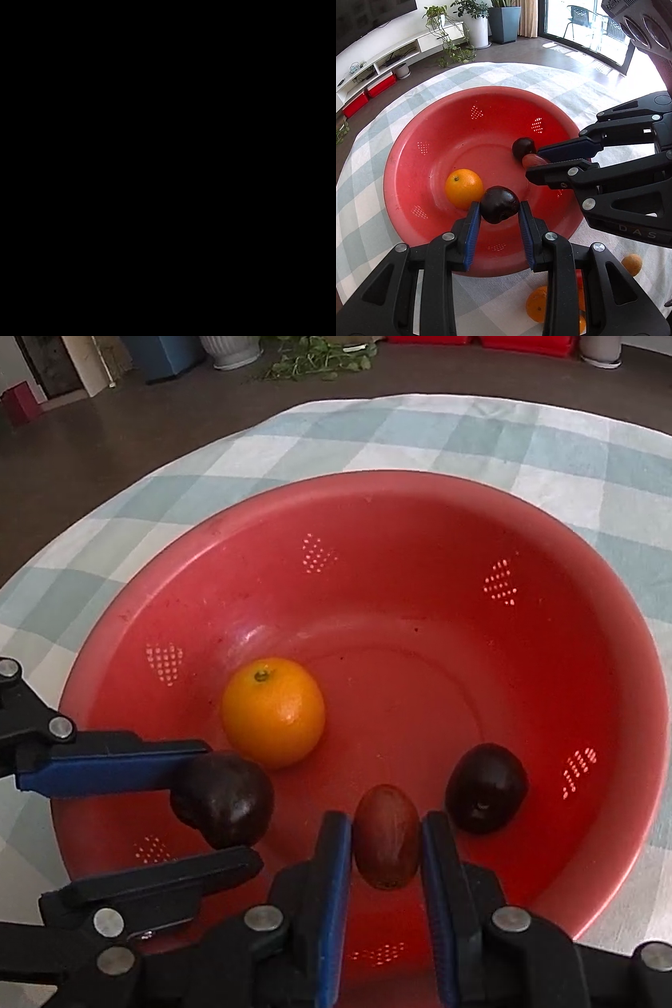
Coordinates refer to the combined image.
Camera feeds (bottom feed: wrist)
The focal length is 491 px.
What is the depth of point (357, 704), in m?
0.198
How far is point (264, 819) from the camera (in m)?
0.134
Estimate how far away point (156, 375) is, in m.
1.837
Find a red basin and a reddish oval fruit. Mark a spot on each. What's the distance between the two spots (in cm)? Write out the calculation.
Red basin: pixel (621, 660), depth ≈ 13.0 cm
Reddish oval fruit: pixel (386, 845), depth ≈ 11.7 cm
Gap in the image plane ≈ 8.4 cm
Depth gap = 13.0 - 11.7 = 1.3 cm
Straight-line distance = sqrt(gap in the image plane^2 + depth gap^2) = sqrt(8.4^2 + 1.3^2) = 8.5 cm
